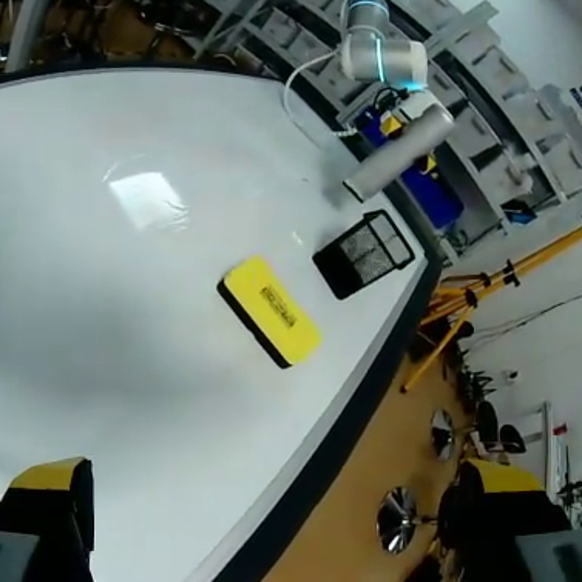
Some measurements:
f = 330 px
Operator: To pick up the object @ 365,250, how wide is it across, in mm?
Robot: About 73 mm.
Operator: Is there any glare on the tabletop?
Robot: Yes, a bright patch of light is reflected on the white surface.
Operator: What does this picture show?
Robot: A wide-angle view looks down on a white table with a yellow and black block and a black mesh container on it, with part of a robot arm at the top and gripper fingers at the bottom.
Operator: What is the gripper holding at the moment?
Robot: Nothing; its fingers are open and empty.
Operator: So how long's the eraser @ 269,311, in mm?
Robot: About 112 mm.
